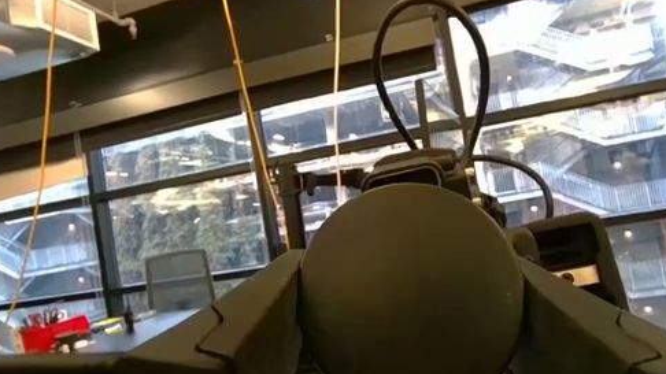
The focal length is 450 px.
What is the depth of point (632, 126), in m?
2.990
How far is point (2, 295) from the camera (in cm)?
395.7
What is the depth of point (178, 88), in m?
3.375
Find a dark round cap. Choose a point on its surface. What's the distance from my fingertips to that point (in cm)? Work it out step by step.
Where the fingertips would meet: at (398, 270), depth ≈ 11.0 cm
Dark round cap: at (413, 299), depth ≈ 8.7 cm
Forward = object depth - fingertip depth = 8.7 - 11.0 = -2.3 cm
Right of the fingertips ≈ 0.1 cm
Down from the fingertips ≈ 0.2 cm
Straight-line distance = √(forward² + right² + down²) = √((-2.3)² + 0.1² + 0.2²) = 2.3 cm
